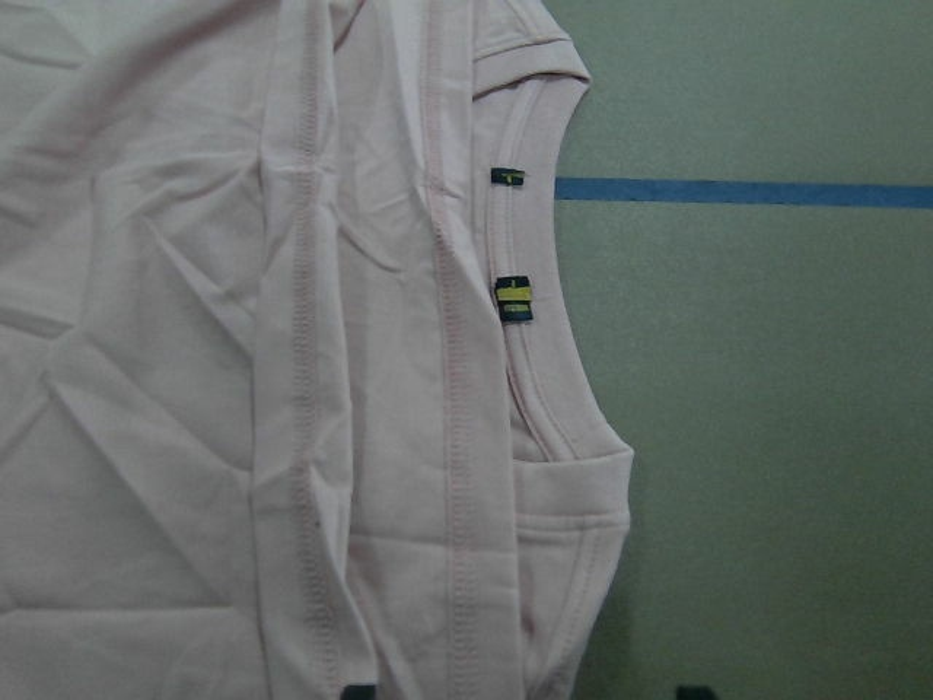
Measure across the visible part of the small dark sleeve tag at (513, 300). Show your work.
True span ≈ 1.6 cm
Opposite edges: (512, 277), (515, 321)
Span in pixels = √((515 − 512)² + (321 − 277)²) = 44 px
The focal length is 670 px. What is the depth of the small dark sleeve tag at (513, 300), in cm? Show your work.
Distance = focal length × true span / span in pixels = 670 × 1.6 / 44 = 24.4 cm
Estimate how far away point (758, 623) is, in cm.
19.6
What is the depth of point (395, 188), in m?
0.25
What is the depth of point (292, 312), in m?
0.23
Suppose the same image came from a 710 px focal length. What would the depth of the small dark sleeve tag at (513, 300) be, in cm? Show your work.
Distance = focal length × true span / span in pixels = 710 × 1.6 / 44 = 25.8 cm
